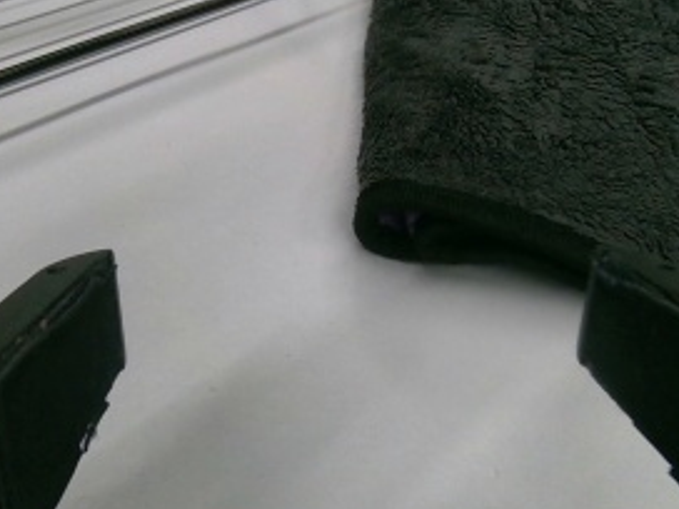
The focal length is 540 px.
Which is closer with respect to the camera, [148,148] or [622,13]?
[148,148]

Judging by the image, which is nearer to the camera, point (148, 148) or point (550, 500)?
point (550, 500)

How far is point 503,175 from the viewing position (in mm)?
165

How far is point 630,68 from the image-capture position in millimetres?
208

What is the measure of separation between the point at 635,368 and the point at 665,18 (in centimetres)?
20.1

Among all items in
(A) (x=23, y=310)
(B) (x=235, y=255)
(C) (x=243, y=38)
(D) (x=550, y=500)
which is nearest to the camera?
(A) (x=23, y=310)

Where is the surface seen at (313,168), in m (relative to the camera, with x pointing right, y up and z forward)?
(-0.009, 0.029, 0.181)

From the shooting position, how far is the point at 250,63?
0.678 ft

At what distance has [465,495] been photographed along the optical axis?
132 millimetres

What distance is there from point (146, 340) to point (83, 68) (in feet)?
0.38

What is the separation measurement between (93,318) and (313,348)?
0.239 feet

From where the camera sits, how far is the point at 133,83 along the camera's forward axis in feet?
0.63

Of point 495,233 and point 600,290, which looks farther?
point 495,233

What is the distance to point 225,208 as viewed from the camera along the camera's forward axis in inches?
6.56

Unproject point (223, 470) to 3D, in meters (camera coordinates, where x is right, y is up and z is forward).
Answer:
(-0.027, -0.050, 0.126)

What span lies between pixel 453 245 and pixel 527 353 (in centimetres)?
3.6

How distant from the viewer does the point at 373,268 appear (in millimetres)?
163

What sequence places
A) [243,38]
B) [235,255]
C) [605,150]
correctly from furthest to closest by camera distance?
[243,38] → [605,150] → [235,255]

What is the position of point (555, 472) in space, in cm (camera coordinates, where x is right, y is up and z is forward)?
(5.3, -5.4, 13.8)

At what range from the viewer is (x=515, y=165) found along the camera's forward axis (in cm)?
17.0

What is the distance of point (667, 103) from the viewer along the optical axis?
198mm

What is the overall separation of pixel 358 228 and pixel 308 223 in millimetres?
18

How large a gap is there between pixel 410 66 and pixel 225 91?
0.07m
